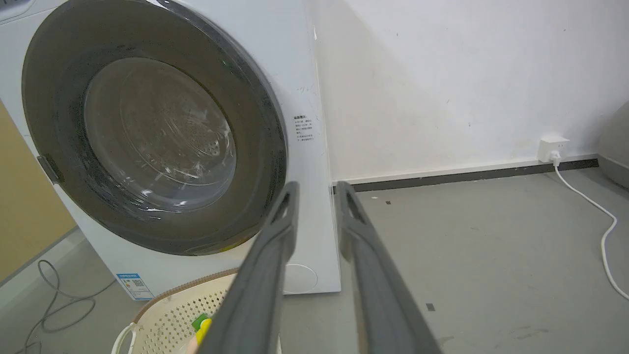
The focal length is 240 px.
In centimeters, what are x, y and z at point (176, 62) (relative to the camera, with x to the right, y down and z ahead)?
(-21.0, -17.4, 36.7)

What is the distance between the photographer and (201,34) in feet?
1.084

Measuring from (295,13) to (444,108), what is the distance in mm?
761

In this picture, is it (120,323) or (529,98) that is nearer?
(120,323)

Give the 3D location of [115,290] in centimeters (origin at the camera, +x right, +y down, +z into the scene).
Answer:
(-65.5, 38.3, 77.4)

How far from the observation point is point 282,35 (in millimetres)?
361

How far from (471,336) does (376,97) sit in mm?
756

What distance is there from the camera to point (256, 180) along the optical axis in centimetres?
44.0

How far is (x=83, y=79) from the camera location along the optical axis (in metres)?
0.400

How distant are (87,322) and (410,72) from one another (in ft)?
4.286

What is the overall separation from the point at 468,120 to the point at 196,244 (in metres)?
1.003

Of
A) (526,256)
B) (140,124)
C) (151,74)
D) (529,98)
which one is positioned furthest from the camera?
(529,98)

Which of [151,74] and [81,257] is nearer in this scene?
[151,74]

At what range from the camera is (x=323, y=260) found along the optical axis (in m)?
0.572

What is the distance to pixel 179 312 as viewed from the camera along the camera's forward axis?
1.842ft

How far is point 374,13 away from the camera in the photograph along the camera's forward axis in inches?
30.62

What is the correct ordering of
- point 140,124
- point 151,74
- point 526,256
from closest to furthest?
point 151,74, point 140,124, point 526,256

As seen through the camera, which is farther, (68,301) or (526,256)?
(68,301)

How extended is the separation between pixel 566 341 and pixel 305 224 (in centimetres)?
60.1

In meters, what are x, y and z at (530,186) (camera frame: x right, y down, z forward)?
(0.859, 0.044, 0.923)

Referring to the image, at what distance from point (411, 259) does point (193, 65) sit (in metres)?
0.726

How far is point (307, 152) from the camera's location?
0.444 metres

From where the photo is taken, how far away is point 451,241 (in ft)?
2.473
